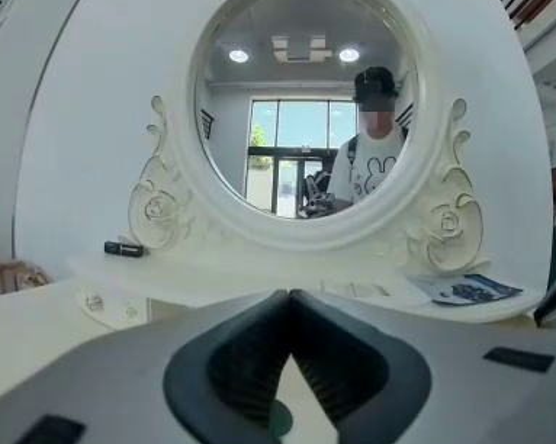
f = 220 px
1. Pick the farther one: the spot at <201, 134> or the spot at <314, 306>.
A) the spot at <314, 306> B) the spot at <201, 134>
B
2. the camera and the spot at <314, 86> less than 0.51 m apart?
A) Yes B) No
A
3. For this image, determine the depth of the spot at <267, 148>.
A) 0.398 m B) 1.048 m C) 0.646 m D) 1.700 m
A
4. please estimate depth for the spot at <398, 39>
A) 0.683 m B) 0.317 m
B
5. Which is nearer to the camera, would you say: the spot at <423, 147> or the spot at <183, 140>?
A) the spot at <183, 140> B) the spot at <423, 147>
B
